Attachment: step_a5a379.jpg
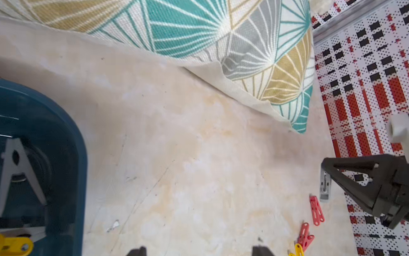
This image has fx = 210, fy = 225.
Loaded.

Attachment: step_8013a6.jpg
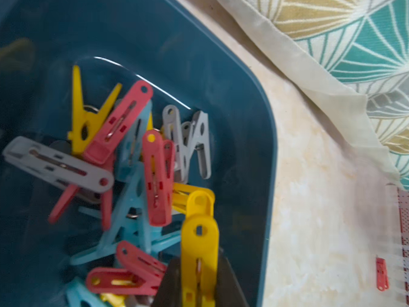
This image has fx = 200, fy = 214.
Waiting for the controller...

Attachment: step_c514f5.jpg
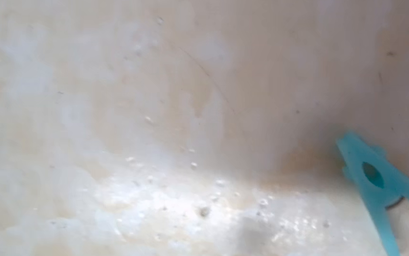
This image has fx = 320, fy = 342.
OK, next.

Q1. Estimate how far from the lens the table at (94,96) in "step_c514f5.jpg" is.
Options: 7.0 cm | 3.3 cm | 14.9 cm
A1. 14.9 cm

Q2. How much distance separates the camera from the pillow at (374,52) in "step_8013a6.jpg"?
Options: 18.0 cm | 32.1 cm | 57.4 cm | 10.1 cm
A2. 18.0 cm

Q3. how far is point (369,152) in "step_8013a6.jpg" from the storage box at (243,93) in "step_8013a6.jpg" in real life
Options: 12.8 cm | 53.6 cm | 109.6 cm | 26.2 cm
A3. 26.2 cm

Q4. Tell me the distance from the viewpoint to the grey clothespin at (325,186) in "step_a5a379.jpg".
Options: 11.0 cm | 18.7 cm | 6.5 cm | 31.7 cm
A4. 31.7 cm

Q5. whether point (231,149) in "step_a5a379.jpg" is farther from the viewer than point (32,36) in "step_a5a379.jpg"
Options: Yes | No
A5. Yes

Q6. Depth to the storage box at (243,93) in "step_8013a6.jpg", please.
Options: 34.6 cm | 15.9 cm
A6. 15.9 cm

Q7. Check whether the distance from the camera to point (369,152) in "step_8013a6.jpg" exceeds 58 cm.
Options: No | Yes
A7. No

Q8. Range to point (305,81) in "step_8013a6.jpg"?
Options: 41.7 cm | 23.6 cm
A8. 23.6 cm

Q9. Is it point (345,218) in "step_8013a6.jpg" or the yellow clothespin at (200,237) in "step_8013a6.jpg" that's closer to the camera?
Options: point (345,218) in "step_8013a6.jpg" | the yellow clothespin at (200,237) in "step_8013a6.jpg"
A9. the yellow clothespin at (200,237) in "step_8013a6.jpg"

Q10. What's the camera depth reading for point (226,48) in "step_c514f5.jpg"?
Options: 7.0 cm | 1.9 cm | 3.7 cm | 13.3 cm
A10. 13.3 cm

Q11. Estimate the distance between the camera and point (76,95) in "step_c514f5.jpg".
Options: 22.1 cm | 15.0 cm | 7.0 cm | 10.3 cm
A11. 15.0 cm

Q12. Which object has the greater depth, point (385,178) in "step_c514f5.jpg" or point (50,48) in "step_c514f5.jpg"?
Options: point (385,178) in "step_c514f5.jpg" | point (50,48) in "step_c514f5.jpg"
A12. point (50,48) in "step_c514f5.jpg"

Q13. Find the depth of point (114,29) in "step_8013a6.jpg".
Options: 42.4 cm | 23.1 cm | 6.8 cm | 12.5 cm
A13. 12.5 cm

